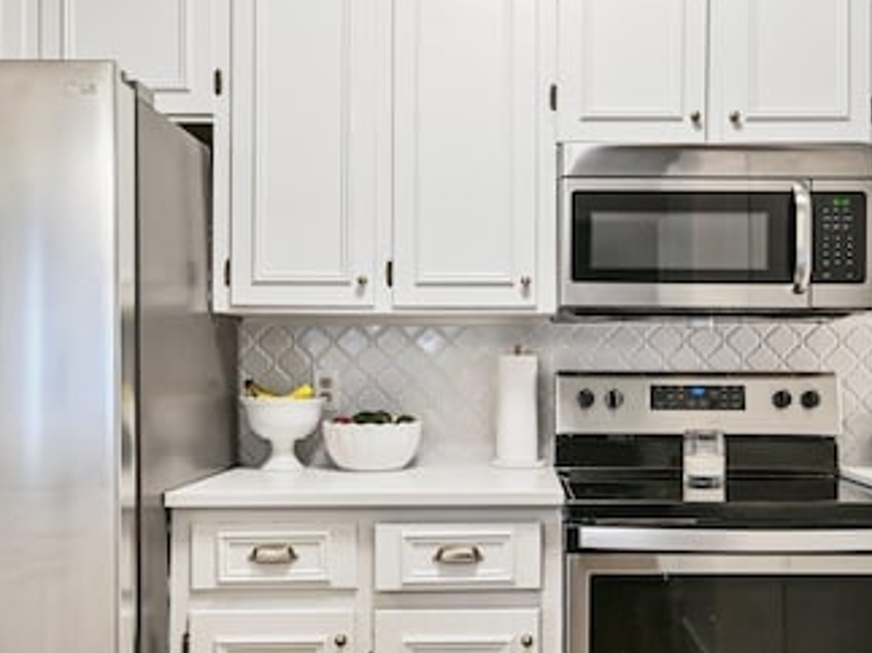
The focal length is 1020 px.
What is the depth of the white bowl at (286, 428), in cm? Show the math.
Opposite edges: (239, 400), (323, 400)
Real size ≈ 21.9 cm
Apparent size = 323 − 239 = 84 px
Distance from the camera = focal length × real size / apparent size = 1020 × 21.9 / 84 = 265.9 cm
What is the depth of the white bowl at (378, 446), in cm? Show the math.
Opposite edges: (323, 445), (421, 444)
Real size ≈ 25.1 cm
Apparent size = √((421 − 323)² + (445 − 444)²) = 98 px
Distance from the camera = focal length × real size / apparent size = 1020 × 25.1 / 98 = 261.2 cm
